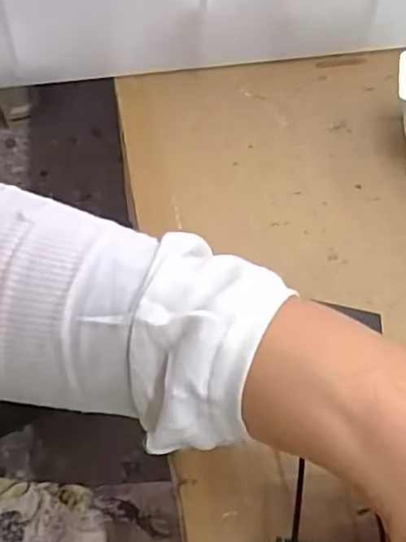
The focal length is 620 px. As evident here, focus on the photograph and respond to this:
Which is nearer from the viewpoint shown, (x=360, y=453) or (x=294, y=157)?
(x=360, y=453)

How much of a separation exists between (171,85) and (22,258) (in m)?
0.221

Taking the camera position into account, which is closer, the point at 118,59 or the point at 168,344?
the point at 168,344

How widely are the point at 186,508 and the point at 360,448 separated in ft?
0.325

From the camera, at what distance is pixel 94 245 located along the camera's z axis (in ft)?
0.653

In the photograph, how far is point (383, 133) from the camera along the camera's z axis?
1.184 feet

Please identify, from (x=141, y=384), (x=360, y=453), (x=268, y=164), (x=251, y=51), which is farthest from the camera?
(x=251, y=51)

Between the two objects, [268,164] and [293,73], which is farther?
[293,73]

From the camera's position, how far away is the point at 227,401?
17.6 centimetres

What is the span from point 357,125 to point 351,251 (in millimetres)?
99

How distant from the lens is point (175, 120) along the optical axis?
36.6cm

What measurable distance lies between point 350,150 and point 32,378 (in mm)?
226

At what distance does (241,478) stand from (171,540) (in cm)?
16.9

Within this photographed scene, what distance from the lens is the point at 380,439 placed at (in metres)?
0.156

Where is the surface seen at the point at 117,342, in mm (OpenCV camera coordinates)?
(-25, 20, 186)

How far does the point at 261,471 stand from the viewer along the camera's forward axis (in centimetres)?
24.3

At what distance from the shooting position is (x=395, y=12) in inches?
14.88

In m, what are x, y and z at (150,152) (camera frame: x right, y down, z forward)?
(-0.029, -0.069, 0.352)

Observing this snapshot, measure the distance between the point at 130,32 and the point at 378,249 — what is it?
0.185 meters

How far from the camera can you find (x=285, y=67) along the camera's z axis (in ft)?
1.288

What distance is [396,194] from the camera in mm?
332

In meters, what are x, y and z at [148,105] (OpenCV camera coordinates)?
(-0.033, -0.102, 0.375)

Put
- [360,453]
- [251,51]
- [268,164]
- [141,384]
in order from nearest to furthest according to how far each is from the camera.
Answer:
[360,453] < [141,384] < [268,164] < [251,51]
